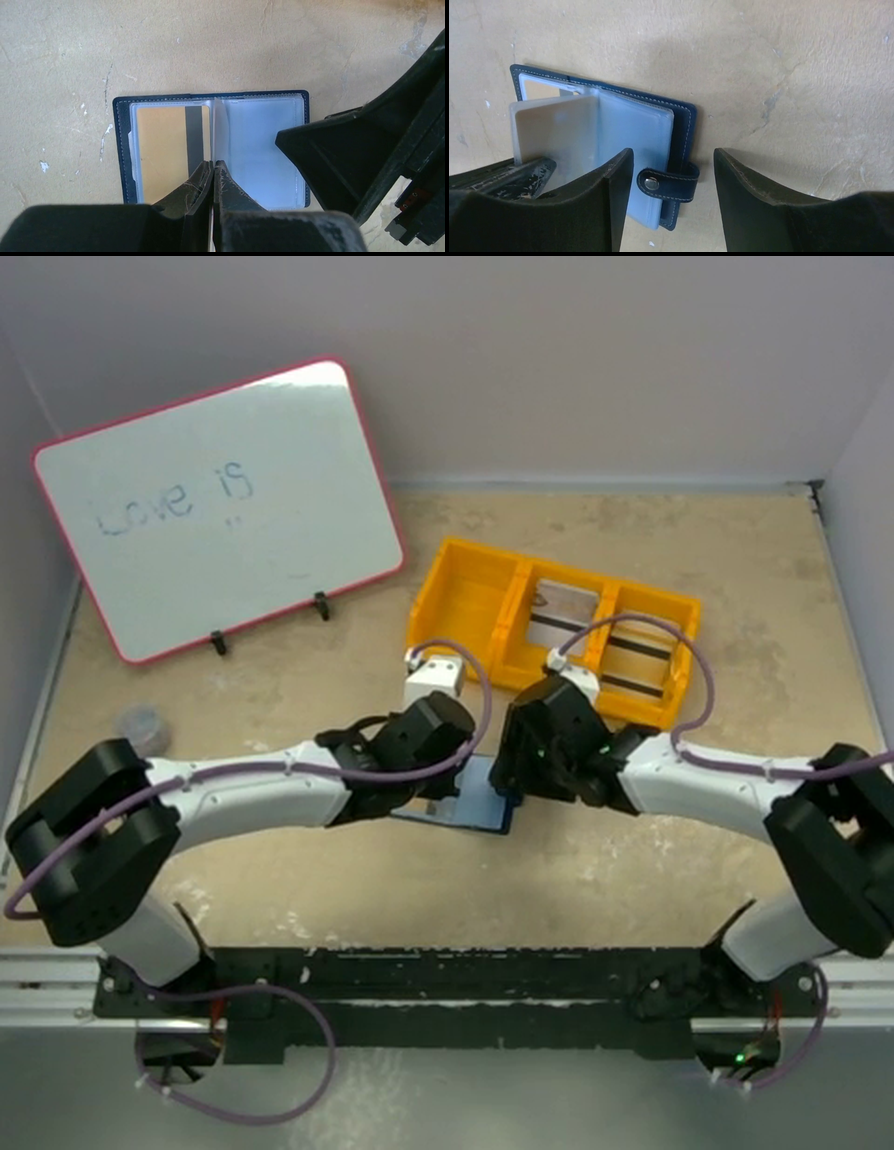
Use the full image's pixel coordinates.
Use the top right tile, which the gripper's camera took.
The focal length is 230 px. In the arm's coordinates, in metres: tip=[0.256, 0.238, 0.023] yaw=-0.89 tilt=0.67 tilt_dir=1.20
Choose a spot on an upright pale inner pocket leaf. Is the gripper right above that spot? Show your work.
Upright pale inner pocket leaf: at (554, 131)
Spot straight below the gripper: (677, 148)
Offset right in the picture ~ -0.075 m
Offset up in the picture ~ 0.013 m
Picture right, in the arm's axes = (cos(yaw), sin(yaw)) = (cos(-0.89), sin(-0.89)) = (0.629, -0.777)
Picture up, in the arm's axes = (-sin(yaw), cos(yaw)) = (0.777, 0.629)
Move = offset right * picture right + offset up * picture up = -0.075 * (0.629, -0.777) + 0.013 * (0.777, 0.629) = (-0.037, 0.066) m
New position = tip + move = (0.256, 0.238) + (-0.037, 0.066) = (0.219, 0.304) m
Distance to move = sqrt((-0.037)**2 + 0.066**2) = 0.076 m
Lined up (within 0.02 m)? 0.076 >= 0.02, so no
